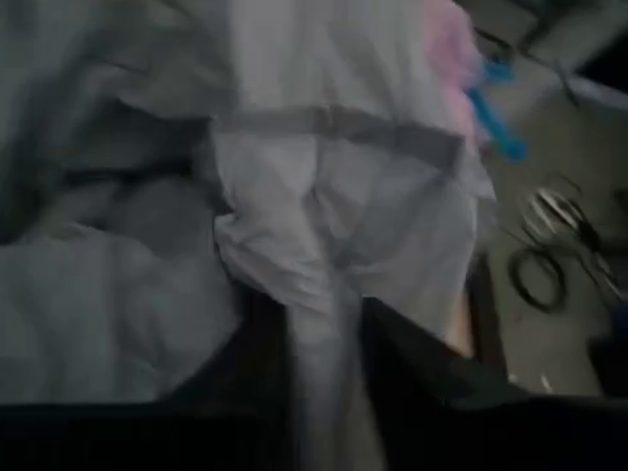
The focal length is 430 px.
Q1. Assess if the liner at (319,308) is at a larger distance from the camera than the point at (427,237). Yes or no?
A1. No

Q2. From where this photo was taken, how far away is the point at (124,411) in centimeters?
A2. About 3.4 cm

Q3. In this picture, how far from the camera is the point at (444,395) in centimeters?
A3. About 6.1 cm

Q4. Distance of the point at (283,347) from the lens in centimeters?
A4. About 8.8 cm

